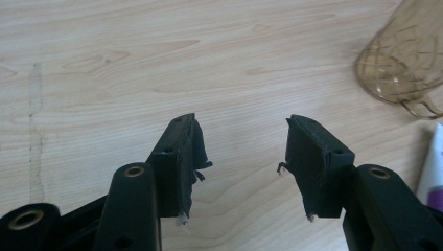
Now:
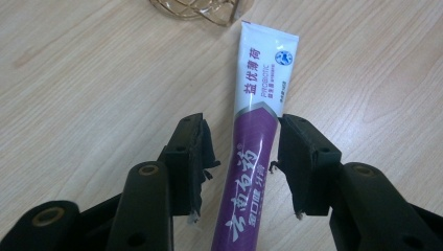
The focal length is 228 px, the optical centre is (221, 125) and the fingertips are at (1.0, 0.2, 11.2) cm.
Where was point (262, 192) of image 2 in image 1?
out of view
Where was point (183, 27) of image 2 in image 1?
[378, 105]
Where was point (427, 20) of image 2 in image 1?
out of view
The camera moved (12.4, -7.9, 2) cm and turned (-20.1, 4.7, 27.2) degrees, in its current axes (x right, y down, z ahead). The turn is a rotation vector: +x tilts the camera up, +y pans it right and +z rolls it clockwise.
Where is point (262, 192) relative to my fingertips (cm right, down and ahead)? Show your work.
Match in image 1: out of view, so can't triangulate
Depth ≈ 14.2 cm
Right of the camera = (x − centre x) × depth ÷ focal length = (262 − 221) × 14.2 ÷ 228 = 2.6 cm
Down from the camera = (y − centre y) × depth ÷ focal length = (192 − 125) × 14.2 ÷ 228 = 4.2 cm
Offset = (right, down, depth) − fingertips = (2.6, 4.2, 14.2) − (1.0, 0.2, 11.2) = (1.6, 4.0, 3.0) cm
Between the fingers? no
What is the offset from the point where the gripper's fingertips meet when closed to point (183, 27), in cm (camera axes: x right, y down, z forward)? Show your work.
Match in image 1: (378, 105)
Lens distortion: small
Corrected for the turn = (378, 105) rotated by (20.1, -4.7, -27.2) degrees = (326, -52)
Parallax in x = 326 − 183 = 143 px
Pixels from centre = 326 − 221 = 105 px
Depth = (focal length × move right − pixels from centre × move ahead) ÷ parallax = (228 × 12.4 − 105 × 2) ÷ 143 = (2827.2 − 210) ÷ 143 = 2617.2 ÷ 143 = 18.3 cm
Right of the camera = (x − centre x) × depth ÷ focal length = (183 − 221) × 18.3 ÷ 228 = -3.0 cm
Down from the camera = (y − centre y) × depth ÷ focal length = (27 − 125) × 18.3 ÷ 228 = -7.9 cm
Offset = (right, down, depth) − fingertips = (-3.0, -7.9, 18.3) − (1.0, 0.2, 11.2) = (-4.0, -8.1, 7.1) cm
Between the fingers? no
